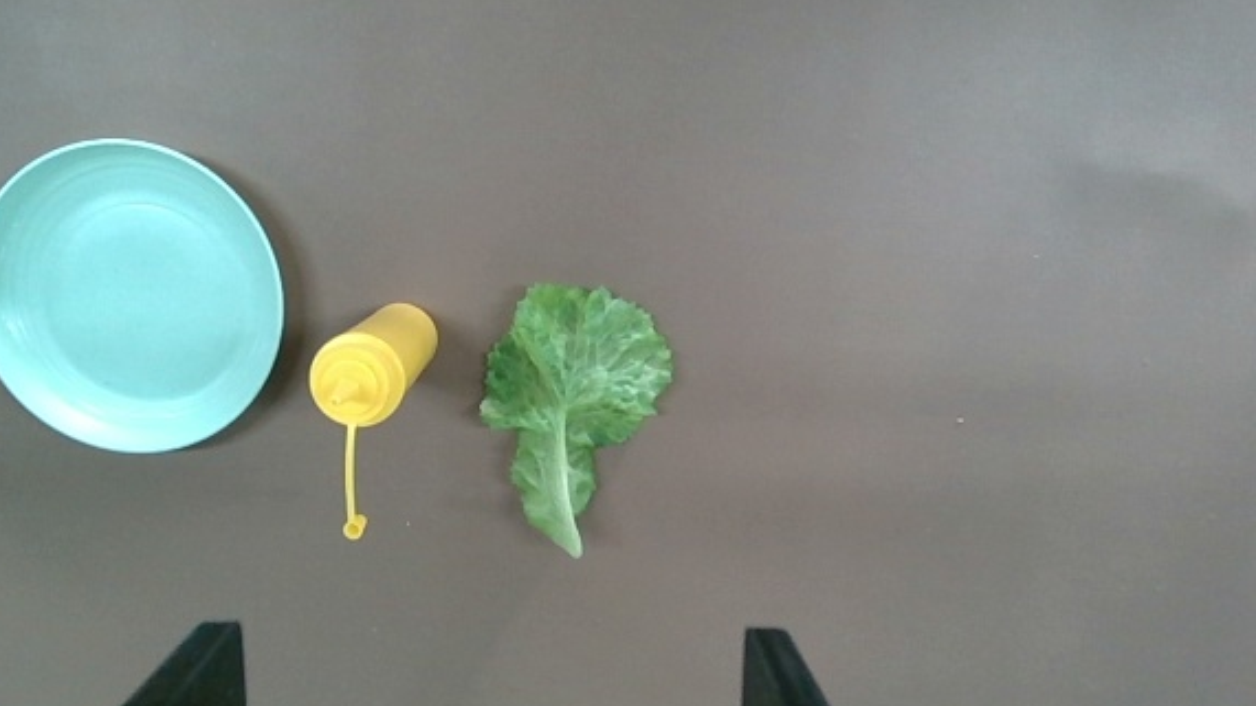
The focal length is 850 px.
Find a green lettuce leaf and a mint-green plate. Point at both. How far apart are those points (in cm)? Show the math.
Green lettuce leaf: pixel (570, 385), depth ≈ 54.4 cm
Mint-green plate: pixel (124, 298), depth ≈ 55.4 cm
Gap in the image plane ≈ 29.8 cm
Depth gap = 55.4 - 54.4 = 1.0 cm
Distance = sqrt(gap in the image plane^2 + depth gap^2) = sqrt(29.8^2 + 1.0^2) = 29.8 cm
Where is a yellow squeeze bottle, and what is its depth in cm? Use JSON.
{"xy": [370, 366], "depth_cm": 41.1}
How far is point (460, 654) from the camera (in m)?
0.602
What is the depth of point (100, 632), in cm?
60.1
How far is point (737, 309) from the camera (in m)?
0.557
